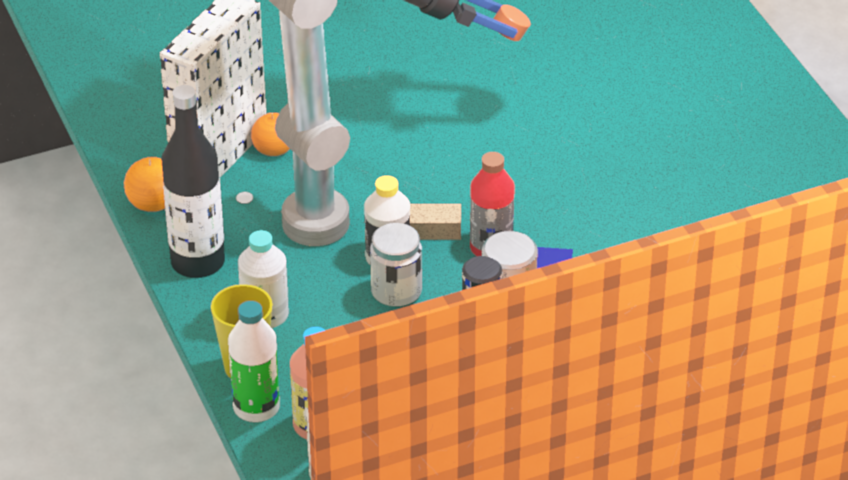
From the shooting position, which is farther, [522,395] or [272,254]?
[272,254]

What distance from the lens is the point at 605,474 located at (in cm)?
327.4

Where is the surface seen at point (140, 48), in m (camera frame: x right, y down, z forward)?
(-0.430, -0.290, 4.145)

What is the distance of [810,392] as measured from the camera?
3.330m

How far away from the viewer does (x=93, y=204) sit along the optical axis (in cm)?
504.2

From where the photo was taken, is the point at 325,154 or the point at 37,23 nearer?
the point at 325,154

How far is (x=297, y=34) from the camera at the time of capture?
3577 millimetres

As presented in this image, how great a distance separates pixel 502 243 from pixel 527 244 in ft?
0.110

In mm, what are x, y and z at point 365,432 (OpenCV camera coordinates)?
(-65, 215, 3054)

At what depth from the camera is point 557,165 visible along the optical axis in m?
3.942

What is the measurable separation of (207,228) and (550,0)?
0.793 m

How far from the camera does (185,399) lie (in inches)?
183.96

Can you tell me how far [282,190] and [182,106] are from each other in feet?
1.145

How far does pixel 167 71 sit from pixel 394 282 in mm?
437

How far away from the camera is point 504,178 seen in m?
3.721

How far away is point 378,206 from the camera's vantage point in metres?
3.717
